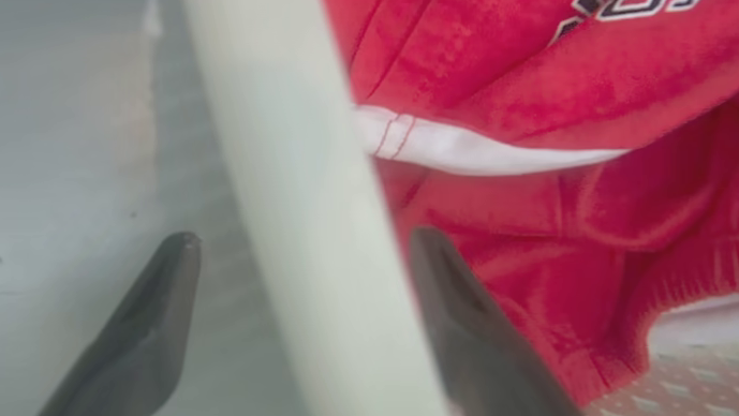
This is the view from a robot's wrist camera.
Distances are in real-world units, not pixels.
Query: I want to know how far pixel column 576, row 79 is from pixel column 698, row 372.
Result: The segment joining pixel column 576, row 79 and pixel column 698, row 372 has a length of 0.109 meters.
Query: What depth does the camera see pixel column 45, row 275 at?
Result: The camera sees pixel column 45, row 275 at a depth of 0.185 meters.
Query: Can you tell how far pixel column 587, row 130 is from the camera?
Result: As far as I can tell, pixel column 587, row 130 is 0.154 meters from the camera.
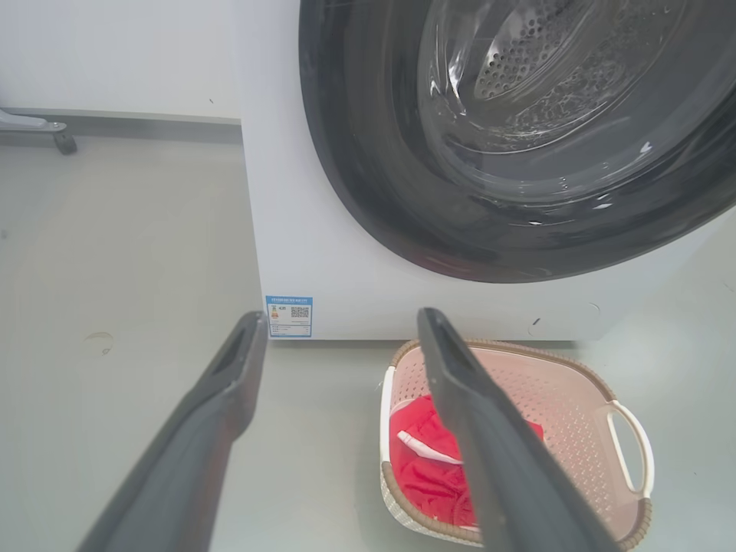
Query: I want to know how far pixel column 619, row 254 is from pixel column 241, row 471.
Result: The segment joining pixel column 619, row 254 and pixel column 241, row 471 has a length of 0.562 meters.
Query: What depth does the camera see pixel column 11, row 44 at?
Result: The camera sees pixel column 11, row 44 at a depth of 0.809 meters.
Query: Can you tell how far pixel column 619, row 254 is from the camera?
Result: As far as I can tell, pixel column 619, row 254 is 0.447 meters from the camera.
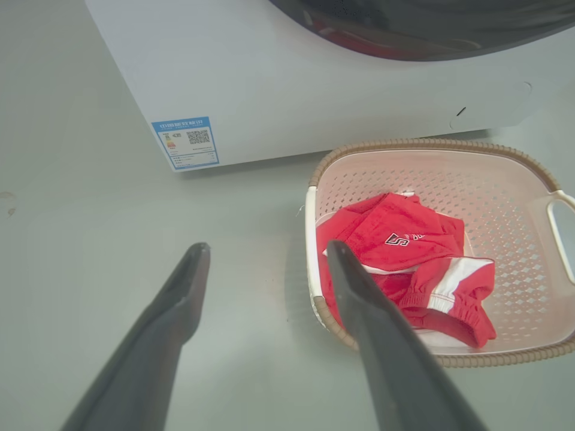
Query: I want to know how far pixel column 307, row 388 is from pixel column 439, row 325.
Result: The segment joining pixel column 307, row 388 and pixel column 439, row 325 has a length of 0.186 meters.
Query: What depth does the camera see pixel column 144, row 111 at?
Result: The camera sees pixel column 144, row 111 at a depth of 0.324 meters.
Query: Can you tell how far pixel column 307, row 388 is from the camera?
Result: As far as I can tell, pixel column 307, row 388 is 0.378 meters from the camera.
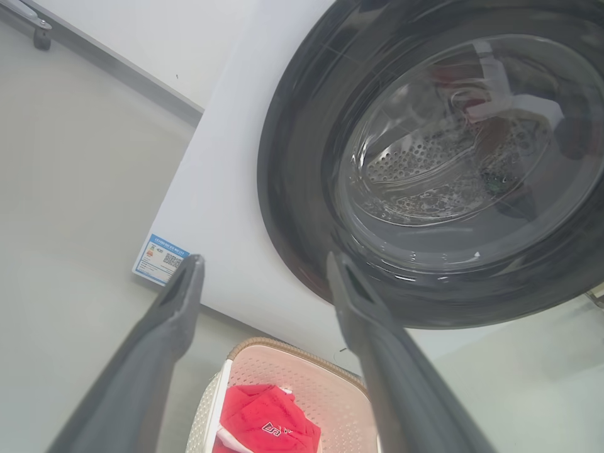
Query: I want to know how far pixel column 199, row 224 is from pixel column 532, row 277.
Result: The segment joining pixel column 199, row 224 and pixel column 532, row 277 has a length of 0.466 meters.
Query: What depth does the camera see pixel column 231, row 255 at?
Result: The camera sees pixel column 231, row 255 at a depth of 0.487 meters.
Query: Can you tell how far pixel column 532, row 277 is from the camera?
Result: As far as I can tell, pixel column 532, row 277 is 0.426 meters from the camera.
